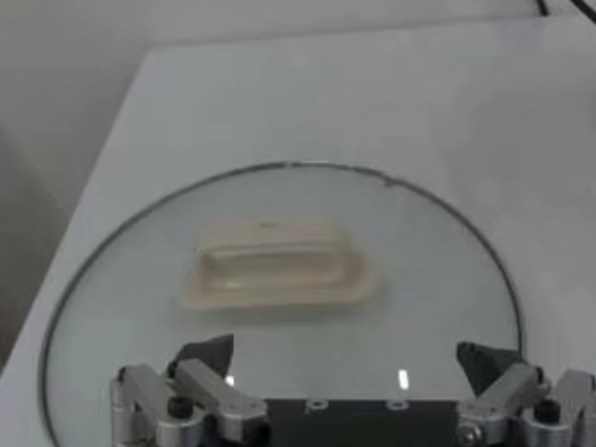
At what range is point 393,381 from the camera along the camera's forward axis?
0.986 ft

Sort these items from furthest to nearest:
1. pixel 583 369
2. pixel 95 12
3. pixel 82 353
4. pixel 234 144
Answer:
1. pixel 95 12
2. pixel 234 144
3. pixel 82 353
4. pixel 583 369

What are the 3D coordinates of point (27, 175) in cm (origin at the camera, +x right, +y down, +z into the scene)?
(-35.9, -6.4, 75.1)

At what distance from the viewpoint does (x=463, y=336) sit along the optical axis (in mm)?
316

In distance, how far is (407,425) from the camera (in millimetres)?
154

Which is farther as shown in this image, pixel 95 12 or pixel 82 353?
pixel 95 12

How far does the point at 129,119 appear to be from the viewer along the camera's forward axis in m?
0.535

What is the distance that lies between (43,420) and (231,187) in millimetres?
205

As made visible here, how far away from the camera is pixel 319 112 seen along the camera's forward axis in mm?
508

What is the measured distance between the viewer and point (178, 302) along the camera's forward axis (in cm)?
35.4

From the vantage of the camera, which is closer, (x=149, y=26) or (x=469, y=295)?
(x=469, y=295)

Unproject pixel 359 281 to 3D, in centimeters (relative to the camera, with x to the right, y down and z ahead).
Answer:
(3.5, 3.3, 31.5)

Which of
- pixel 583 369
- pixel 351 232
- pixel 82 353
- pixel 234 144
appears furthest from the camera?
pixel 234 144

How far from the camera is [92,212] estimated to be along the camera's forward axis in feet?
1.443

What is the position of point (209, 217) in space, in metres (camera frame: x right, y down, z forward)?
(-0.064, -0.004, 0.409)

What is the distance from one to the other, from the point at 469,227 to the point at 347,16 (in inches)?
13.43

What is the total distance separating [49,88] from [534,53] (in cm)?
54.6

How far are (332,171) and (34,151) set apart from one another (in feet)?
1.557

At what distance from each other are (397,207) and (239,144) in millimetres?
160

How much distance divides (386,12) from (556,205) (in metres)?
0.325

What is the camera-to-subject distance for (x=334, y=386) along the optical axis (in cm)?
30.2

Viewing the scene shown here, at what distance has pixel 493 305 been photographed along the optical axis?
330mm

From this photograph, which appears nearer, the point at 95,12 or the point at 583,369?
the point at 583,369
